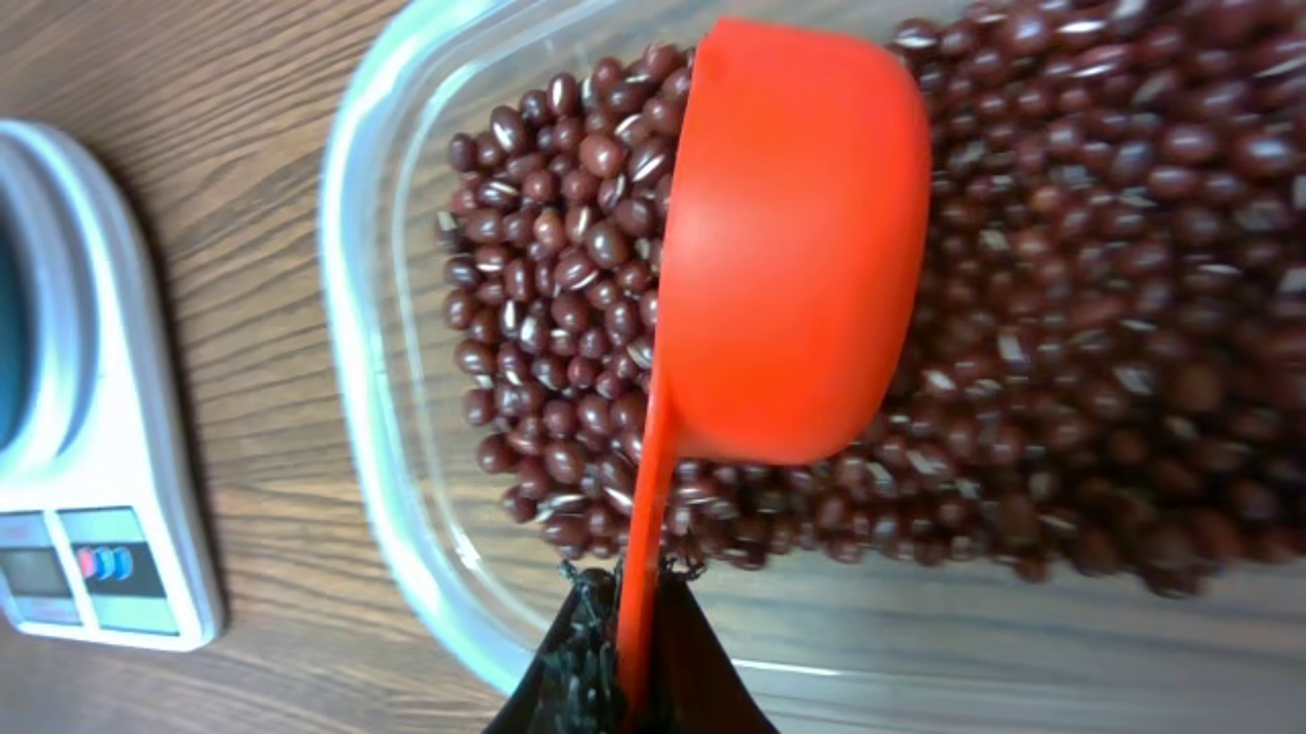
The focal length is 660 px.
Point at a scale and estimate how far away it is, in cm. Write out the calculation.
Position in the image: (107, 567)
Opposite edges: (111, 182), (111, 643)
Size in pixels = 643 − 182 = 461 px
Real size ≈ 19.2 cm
Distance from the camera = focal length × real size ÷ size in pixels = 660 × 19.2 ÷ 461 = 27.5 cm
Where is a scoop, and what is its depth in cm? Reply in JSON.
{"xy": [813, 376], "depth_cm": 8.5}
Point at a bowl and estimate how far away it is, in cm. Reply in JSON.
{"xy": [878, 645], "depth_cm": 15.2}
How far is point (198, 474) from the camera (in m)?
0.26
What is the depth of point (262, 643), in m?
0.26
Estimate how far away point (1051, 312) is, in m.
0.10
